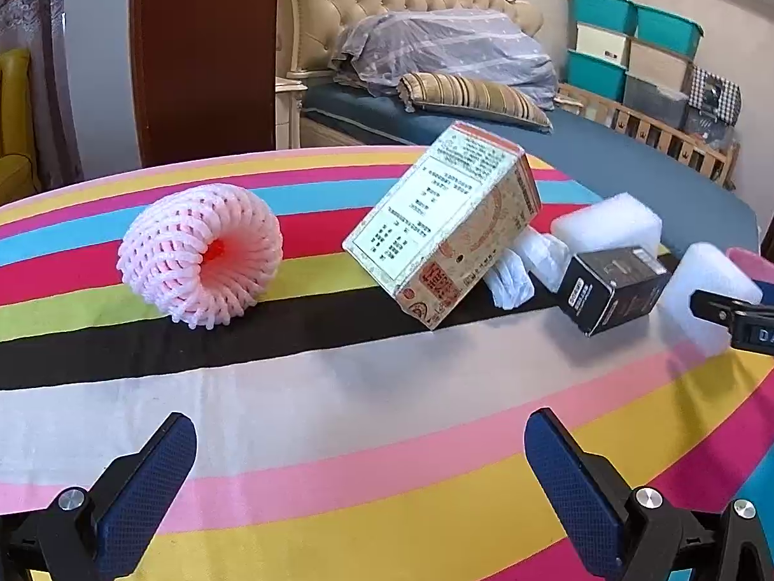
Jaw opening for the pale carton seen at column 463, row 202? The estimated width of the pale carton seen at column 463, row 202 is 6.8 cm.
